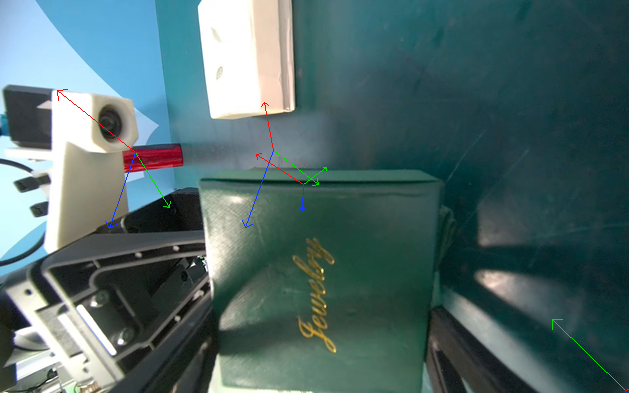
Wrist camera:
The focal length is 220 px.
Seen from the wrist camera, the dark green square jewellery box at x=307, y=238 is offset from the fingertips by 7 millimeters to the left.
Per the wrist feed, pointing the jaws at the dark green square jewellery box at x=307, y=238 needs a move up.
